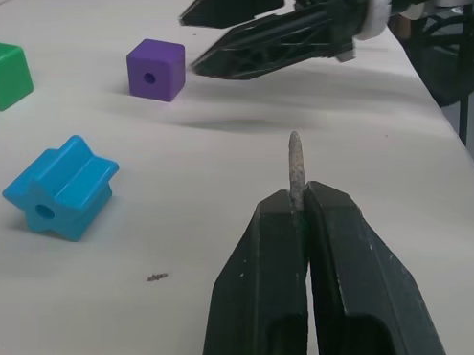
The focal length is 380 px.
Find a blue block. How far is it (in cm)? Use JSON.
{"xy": [61, 191], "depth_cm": 13.3}
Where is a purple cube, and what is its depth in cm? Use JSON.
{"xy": [155, 64], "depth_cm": 21.4}
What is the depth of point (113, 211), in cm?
15.8
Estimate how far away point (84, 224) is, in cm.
14.5
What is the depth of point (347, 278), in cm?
6.2
